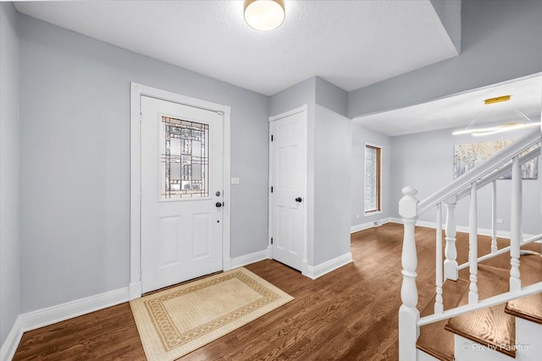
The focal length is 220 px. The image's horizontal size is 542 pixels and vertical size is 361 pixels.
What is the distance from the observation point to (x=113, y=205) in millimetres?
2154

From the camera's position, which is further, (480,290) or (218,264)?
(218,264)

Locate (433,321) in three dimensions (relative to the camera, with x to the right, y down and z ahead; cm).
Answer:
(100, 87, 133)

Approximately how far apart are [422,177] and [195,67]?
6.11 m

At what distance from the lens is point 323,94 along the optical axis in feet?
9.45

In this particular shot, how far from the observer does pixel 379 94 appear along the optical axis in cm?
289

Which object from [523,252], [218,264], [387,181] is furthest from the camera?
[387,181]

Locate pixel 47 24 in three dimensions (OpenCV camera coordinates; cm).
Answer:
(-192, -135, 186)

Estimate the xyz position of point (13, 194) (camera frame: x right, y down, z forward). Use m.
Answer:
(-1.95, 0.11, 1.64)

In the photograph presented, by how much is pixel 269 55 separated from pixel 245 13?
78cm

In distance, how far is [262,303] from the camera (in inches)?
85.9

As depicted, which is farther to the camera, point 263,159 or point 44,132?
point 263,159

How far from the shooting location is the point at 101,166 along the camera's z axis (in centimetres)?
209

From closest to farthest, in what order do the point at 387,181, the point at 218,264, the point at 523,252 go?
the point at 523,252, the point at 218,264, the point at 387,181

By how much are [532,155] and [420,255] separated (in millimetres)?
2494

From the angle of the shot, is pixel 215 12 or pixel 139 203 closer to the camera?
pixel 215 12

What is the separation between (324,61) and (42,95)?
2.68 m

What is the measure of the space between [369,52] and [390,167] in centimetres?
495

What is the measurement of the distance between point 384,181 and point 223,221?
205 inches

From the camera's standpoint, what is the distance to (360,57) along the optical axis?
2357mm

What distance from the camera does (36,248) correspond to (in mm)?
1809

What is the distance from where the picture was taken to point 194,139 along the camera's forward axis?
2699 mm

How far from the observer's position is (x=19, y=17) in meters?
1.75
